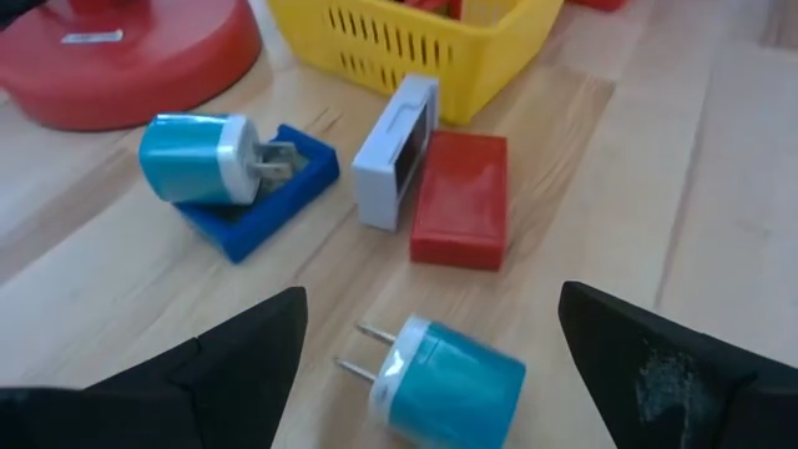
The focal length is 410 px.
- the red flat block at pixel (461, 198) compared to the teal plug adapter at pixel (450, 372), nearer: teal plug adapter
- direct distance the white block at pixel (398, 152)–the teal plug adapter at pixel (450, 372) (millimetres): 82
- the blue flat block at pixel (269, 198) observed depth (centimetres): 16.1
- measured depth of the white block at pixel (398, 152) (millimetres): 150
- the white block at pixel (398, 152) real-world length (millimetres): 68
